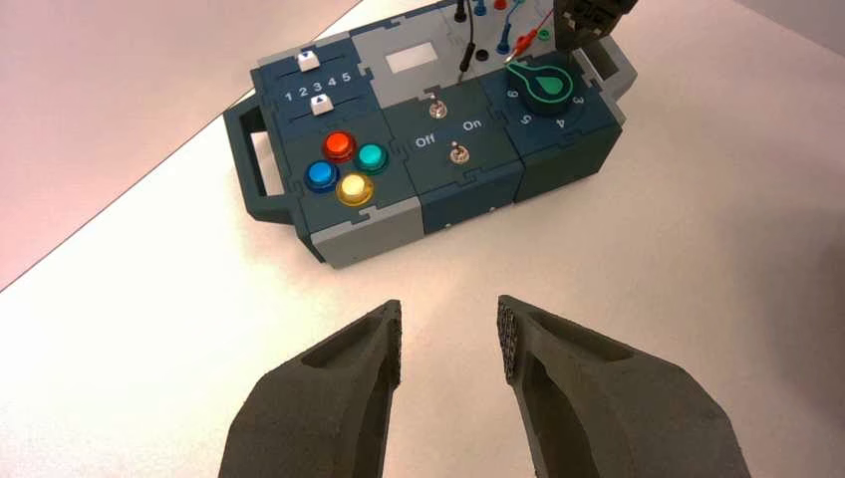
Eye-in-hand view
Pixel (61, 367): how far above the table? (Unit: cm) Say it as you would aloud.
Zero centimetres

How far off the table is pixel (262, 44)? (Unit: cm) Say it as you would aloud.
Four centimetres

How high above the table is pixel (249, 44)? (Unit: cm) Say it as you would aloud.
Five centimetres

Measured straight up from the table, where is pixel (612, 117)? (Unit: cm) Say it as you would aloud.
Nine centimetres

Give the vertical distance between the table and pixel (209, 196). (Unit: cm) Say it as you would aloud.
Zero centimetres

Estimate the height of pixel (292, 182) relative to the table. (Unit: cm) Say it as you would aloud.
Nine centimetres

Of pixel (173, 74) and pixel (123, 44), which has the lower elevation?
Pixel (173, 74)

